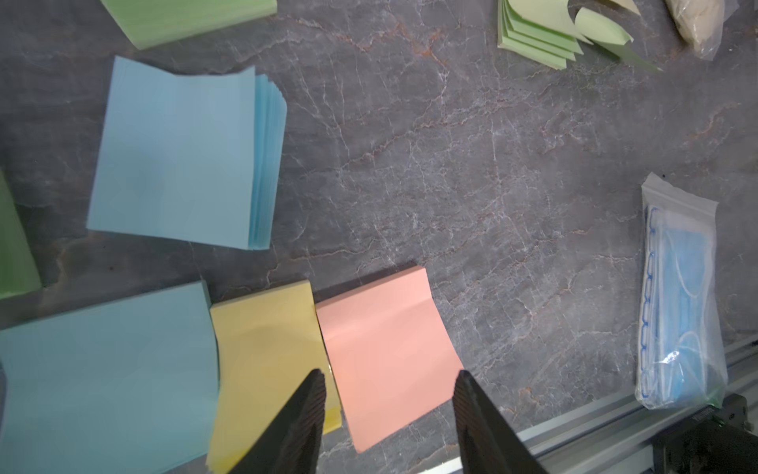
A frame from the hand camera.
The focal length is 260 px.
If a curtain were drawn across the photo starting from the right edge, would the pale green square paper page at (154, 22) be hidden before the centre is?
no

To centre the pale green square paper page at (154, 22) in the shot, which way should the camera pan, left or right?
left

